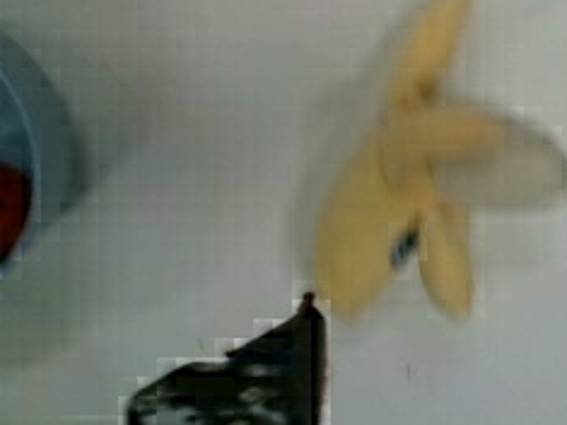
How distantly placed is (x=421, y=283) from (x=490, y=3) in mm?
127

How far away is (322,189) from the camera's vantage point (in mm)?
320

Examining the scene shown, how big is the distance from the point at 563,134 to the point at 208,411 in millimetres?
246

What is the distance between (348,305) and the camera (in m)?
0.32

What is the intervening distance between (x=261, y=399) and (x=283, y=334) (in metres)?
0.03

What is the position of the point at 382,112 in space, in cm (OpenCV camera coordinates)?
(4.3, -4.3, 31.9)

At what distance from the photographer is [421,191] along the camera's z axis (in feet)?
1.01

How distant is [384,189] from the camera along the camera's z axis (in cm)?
31.2

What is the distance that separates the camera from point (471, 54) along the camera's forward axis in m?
0.32

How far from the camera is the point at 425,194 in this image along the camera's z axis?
0.31 metres

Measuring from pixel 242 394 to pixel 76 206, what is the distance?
24.2 cm

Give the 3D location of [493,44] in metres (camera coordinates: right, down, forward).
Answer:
(0.092, -0.074, 0.318)

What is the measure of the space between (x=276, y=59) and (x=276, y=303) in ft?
0.35

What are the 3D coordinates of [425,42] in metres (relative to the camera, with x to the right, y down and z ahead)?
(0.061, -0.074, 0.316)

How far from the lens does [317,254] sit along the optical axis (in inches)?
12.53

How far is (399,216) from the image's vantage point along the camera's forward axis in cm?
31.1

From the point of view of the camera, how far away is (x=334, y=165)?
320 millimetres
